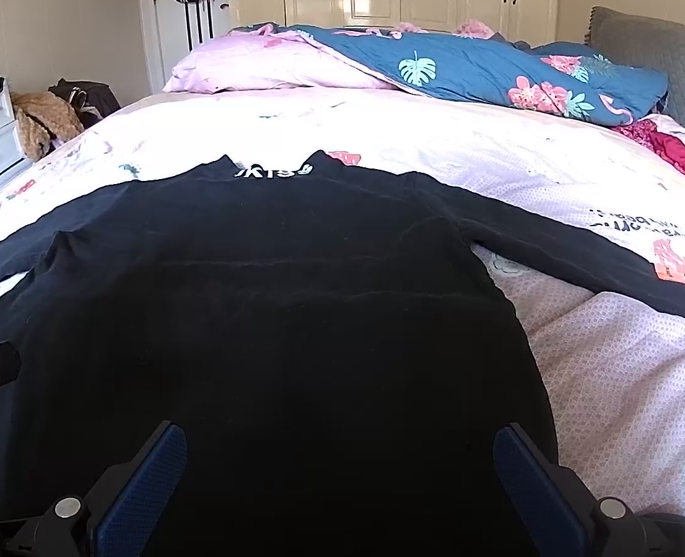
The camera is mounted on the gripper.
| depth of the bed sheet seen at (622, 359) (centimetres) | 18.5 |
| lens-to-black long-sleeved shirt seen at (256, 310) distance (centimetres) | 23.7 |
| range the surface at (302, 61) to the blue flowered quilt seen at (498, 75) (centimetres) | 62.0 |
